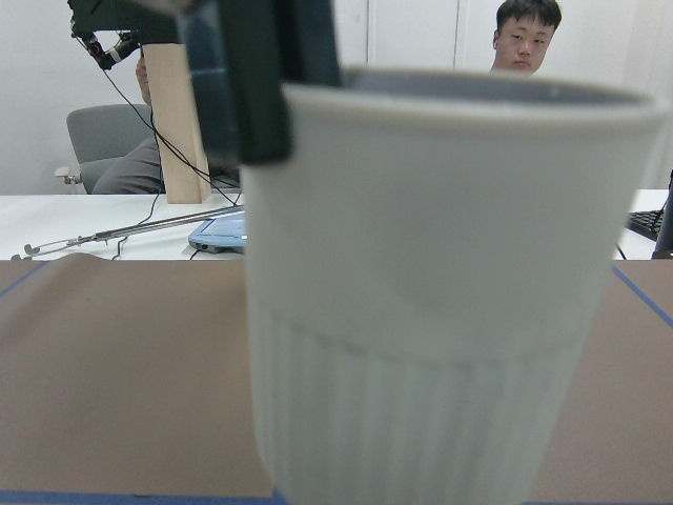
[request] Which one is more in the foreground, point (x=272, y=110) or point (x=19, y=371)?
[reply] Point (x=272, y=110).
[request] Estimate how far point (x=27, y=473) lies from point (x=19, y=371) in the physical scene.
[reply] About 14.6 centimeters.
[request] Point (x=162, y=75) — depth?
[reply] About 117.4 centimeters.
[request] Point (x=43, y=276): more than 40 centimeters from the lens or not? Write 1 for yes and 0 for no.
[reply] 1
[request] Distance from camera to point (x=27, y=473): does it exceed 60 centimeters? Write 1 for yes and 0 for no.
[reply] 0
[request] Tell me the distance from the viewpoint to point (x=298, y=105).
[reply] About 13.2 centimeters.
